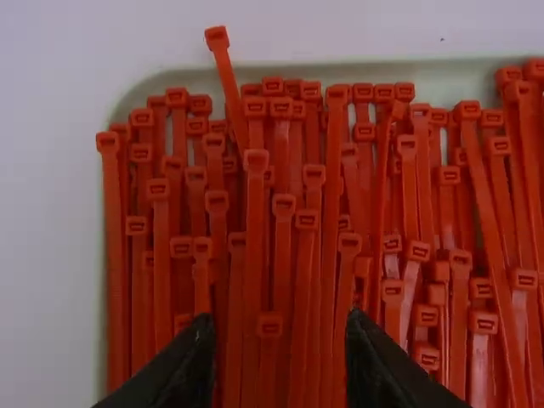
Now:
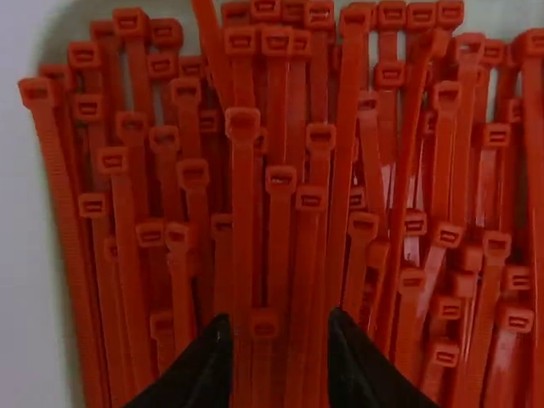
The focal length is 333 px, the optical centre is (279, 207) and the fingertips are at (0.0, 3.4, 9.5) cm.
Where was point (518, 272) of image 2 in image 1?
[480, 282]
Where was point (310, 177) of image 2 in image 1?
[306, 204]
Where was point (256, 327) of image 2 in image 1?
[263, 326]
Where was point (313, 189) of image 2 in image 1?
[309, 211]
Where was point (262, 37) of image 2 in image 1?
[270, 104]
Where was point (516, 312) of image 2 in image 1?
[483, 316]
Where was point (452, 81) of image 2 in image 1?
[410, 134]
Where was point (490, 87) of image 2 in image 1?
[442, 142]
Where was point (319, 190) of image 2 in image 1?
[313, 212]
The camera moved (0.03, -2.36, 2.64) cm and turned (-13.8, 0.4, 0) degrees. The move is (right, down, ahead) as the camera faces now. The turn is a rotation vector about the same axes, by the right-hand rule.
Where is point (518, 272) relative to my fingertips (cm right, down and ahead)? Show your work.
Match in image 1: (480, 282)
Lens distortion: small
Without the rotation = (480, 282) rotated by (13.8, -0.4, 0) degrees = (472, 200)
Shift in y = 200 - 272 = -72 px
Pixels from centre = 200 - 207 = -7 px
Depth = (focal length * move down - pixels from centre * move ahead) / shift = (333 * (-2.36) - (-7) * 2.64) / (-72) = (-785.88 - (-18.48)) / (-72) = -767.4 / (-72) = 10.7 cm
Right of the camera = (x - centre x) * depth / focal length = (518 - 279) * 10.7 / 333 = 7.7 cm
Down from the camera = (y - centre y) * depth / focal length = (272 - 207) * 10.7 / 333 = 2.1 cm
From the fingertips = (right, down, depth) - fingertips = (7.7, 2.1, 10.7) - (0.0, 3.4, 9.5) = (7.7, -1.3, 1.2) cm
Would the fingertips close on that exact spot? no
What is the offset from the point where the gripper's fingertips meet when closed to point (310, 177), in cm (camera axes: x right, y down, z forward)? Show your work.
Match in image 1: (306, 204)
Lens distortion: small
Without the rotation = (306, 204) rotated by (13.8, -0.4, 0) degrees = (304, 122)
Shift in y = 122 - 177 = -55 px
Pixels from centre = 122 - 207 = -85 px
Depth = (focal length * move down - pixels from centre * move ahead) / shift = (333 * (-2.36) - (-85) * 2.64) / (-55) = (-785.88 - (-224.4)) / (-55) = -561.48 / (-55) = 10.2 cm
Right of the camera = (x - centre x) * depth / focal length = (310 - 279) * 10.2 / 333 = 0.9 cm
Down from the camera = (y - centre y) * depth / focal length = (177 - 207) * 10.2 / 333 = -0.9 cm
From the fingertips = (right, down, depth) - fingertips = (0.9, -0.9, 10.2) - (0.0, 3.4, 9.5) = (0.9, -4.3, 0.7) cm
Would the fingertips close on that exact spot? no
